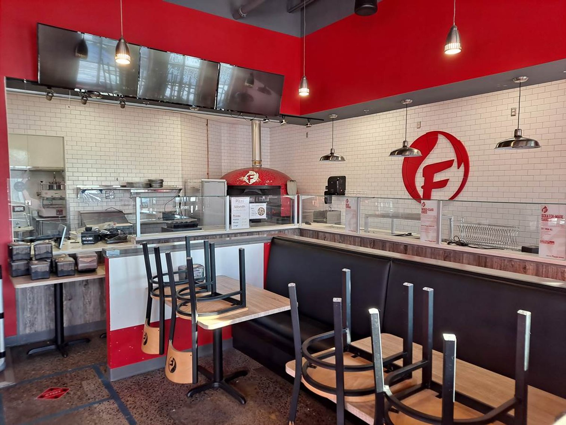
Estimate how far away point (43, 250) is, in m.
4.030
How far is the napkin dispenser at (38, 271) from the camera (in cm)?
392.1
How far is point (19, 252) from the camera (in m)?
3.999
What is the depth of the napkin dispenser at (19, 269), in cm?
404.6
